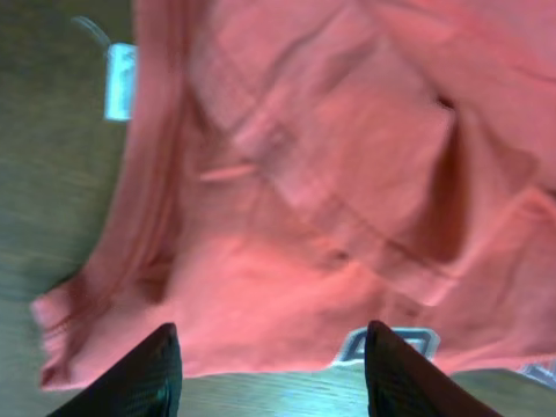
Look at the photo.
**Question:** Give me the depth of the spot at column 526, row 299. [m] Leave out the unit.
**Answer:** 0.239

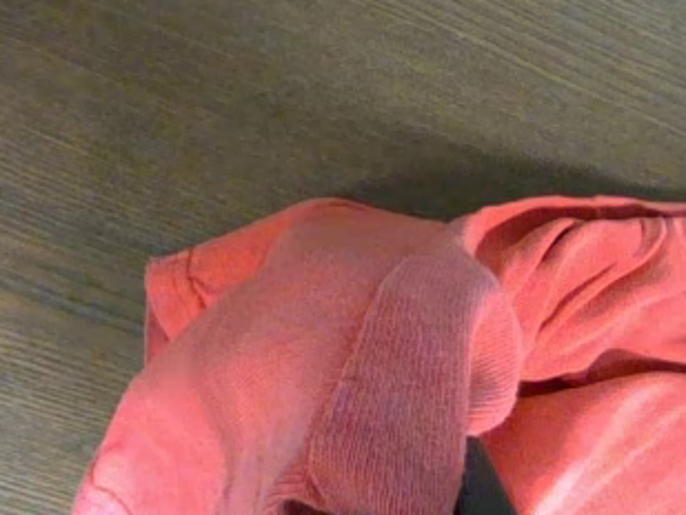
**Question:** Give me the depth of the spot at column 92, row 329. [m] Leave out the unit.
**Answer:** 0.280

